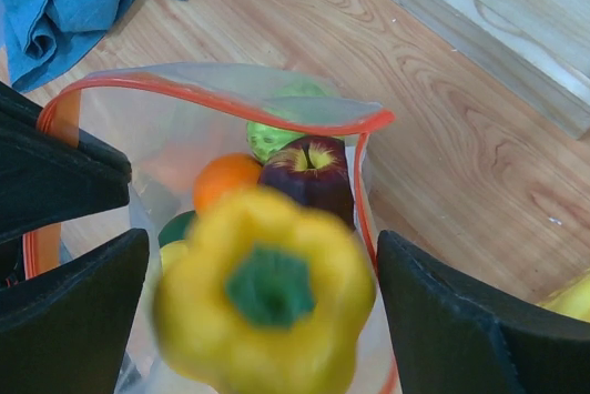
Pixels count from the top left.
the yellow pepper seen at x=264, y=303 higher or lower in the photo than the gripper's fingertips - lower
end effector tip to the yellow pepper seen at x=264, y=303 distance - 2 centimetres
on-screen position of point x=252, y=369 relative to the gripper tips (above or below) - below
